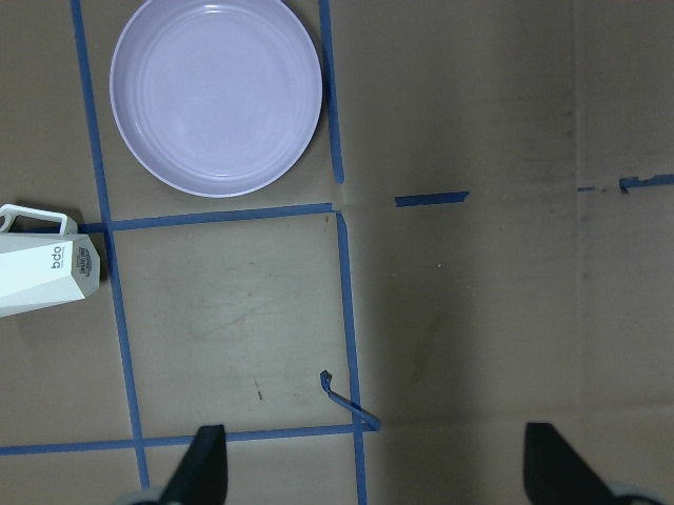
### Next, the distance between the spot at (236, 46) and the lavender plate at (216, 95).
49 millimetres

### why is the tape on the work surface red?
It isn't red, it's blue.

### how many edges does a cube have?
12 edges

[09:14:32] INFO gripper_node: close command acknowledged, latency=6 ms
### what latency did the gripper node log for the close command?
The logged latency was 6 ms.

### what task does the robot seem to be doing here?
Probably tabletop pick and place

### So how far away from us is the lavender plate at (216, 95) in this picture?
471 millimetres

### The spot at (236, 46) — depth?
464 millimetres

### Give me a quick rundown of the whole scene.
A brown, cardboard-like surface is marked with strips of blue tape forming a rough grid, with one piece peeling up. A pale round plate sits near the top, and a white angular object with a handle and dark printing is at the left edge. Two dark gripper fingers show at the bottom.

